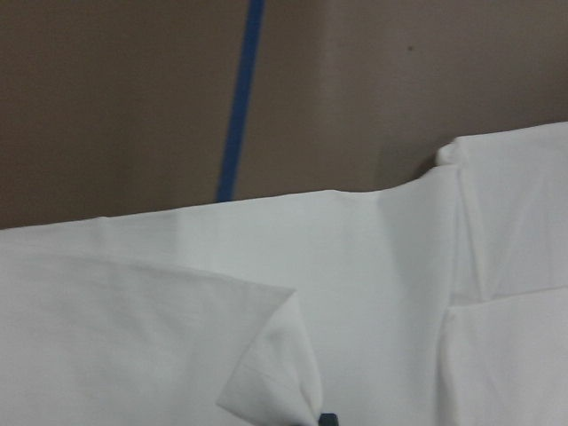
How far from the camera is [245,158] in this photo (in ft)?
0.869

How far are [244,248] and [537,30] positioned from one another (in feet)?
1.164

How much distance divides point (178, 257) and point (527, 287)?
0.873 ft

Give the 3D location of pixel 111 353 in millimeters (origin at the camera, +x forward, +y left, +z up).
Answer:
(218, 92, -73)

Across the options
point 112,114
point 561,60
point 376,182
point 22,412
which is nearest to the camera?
point 22,412

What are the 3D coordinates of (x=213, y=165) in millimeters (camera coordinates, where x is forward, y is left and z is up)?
(257, 44, 31)

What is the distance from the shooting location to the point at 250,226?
0.256 m

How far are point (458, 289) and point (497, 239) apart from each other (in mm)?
56

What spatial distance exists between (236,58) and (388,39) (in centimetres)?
12.7

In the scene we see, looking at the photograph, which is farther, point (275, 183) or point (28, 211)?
point (275, 183)

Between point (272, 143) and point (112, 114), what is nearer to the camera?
point (112, 114)

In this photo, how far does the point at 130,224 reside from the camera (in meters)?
0.232

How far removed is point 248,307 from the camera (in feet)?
0.785

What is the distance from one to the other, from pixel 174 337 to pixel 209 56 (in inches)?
6.91

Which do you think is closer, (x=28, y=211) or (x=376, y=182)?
(x=28, y=211)

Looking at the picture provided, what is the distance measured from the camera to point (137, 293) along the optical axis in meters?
0.227

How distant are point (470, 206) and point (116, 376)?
26.5 cm

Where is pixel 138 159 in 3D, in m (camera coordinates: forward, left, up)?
(0.241, 0.086, 0.033)

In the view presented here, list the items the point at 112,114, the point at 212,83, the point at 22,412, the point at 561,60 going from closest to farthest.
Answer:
the point at 22,412, the point at 112,114, the point at 212,83, the point at 561,60

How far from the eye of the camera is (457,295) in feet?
0.980

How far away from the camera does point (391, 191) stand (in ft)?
0.977

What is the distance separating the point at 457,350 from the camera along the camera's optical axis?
28.9 centimetres

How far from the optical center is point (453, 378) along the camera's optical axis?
0.930ft
